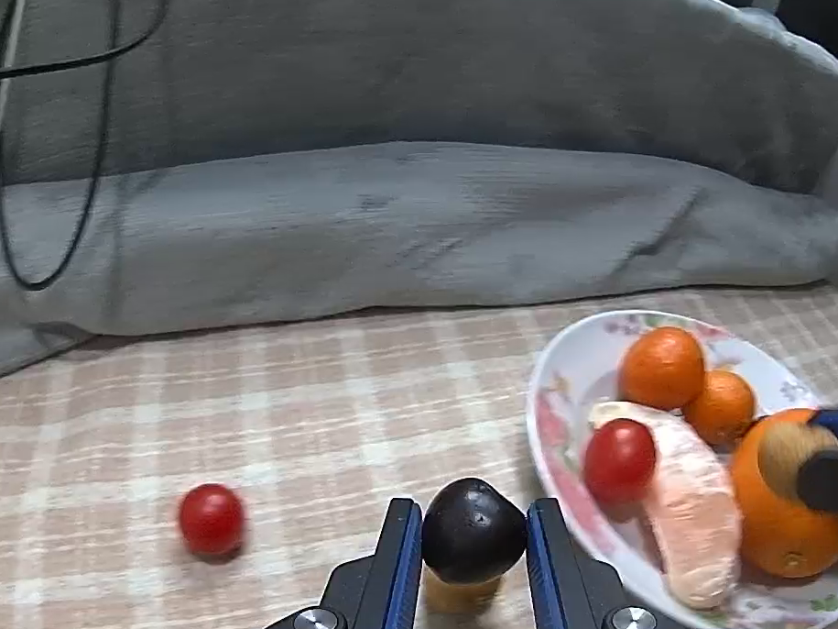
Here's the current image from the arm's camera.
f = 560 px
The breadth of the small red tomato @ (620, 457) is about 2.8cm.
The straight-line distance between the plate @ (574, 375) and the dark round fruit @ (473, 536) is 14.7cm.
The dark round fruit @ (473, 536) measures 2.3cm across.
